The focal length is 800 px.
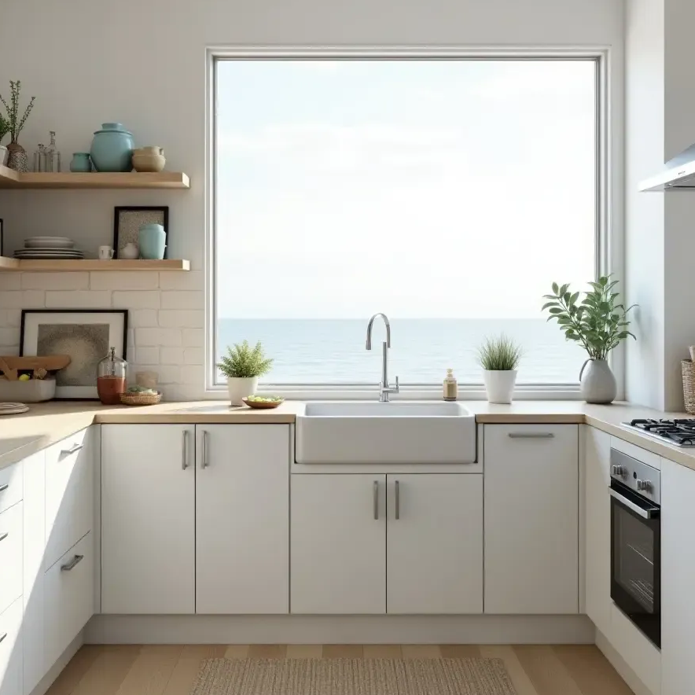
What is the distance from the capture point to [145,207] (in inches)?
149

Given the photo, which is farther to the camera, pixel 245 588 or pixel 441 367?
pixel 441 367

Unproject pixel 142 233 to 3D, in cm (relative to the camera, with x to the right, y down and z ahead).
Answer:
(-93, -52, 364)

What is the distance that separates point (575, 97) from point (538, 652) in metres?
2.60

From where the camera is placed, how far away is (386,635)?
10.9ft

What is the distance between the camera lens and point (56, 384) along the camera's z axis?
3.78m

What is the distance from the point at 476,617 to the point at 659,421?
1.13 meters

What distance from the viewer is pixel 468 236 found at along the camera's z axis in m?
4.03

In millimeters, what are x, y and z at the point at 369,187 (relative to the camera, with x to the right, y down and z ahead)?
(113, -805, 4019)

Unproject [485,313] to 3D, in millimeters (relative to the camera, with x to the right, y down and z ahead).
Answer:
(699, -173, 4043)

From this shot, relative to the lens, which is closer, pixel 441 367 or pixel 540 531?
pixel 540 531

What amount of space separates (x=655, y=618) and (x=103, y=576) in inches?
82.0

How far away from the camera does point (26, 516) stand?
2.55 m

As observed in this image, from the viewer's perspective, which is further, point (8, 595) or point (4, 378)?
point (4, 378)

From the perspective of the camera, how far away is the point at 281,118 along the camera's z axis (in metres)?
3.96

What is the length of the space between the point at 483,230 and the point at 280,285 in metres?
1.06

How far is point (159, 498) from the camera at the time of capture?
3.23 meters

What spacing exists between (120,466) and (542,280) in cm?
221

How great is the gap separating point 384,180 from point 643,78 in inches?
50.4

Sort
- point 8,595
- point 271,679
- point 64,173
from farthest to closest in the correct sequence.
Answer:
point 64,173 > point 271,679 > point 8,595

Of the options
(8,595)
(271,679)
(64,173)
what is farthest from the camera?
(64,173)

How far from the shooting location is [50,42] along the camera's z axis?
3.76 meters

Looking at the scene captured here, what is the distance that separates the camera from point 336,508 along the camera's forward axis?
3224mm
